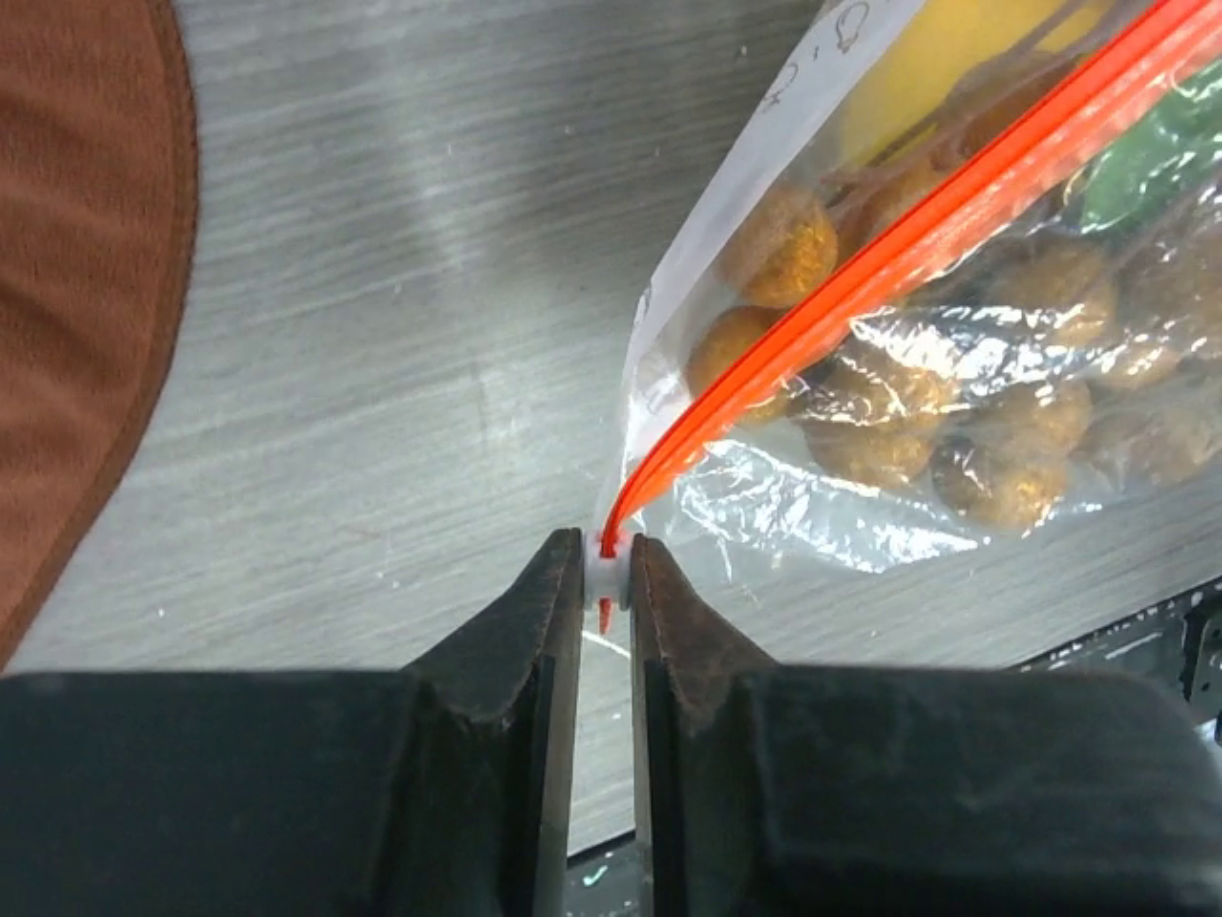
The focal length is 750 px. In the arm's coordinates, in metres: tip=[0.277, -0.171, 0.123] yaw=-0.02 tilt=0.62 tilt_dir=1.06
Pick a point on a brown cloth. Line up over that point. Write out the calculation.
Brown cloth: pixel (100, 161)
Going straight down, the gripper lands at: (599, 547)
Gap right in the picture: about -0.099 m
Gap up in the picture: about 0.073 m
Picture right, in the arm's axes = (cos(yaw), sin(yaw)) = (cos(-0.02), sin(-0.02)) = (1.000, -0.020)
Picture up, in the arm's axes = (-sin(yaw), cos(yaw)) = (0.020, 1.000)
Move = gap right * picture right + gap up * picture up = -0.099 * (1.000, -0.020) + 0.073 * (0.020, 1.000) = (-0.098, 0.075) m
Target = tip + move = (0.277, -0.171) + (-0.098, 0.075) = (0.179, -0.096) m
Distance to move = sqrt((-0.098)^2 + 0.075^2) = 0.123 m
Lined up before the move (within 0.02 m)? 0.123 >= 0.02, so no
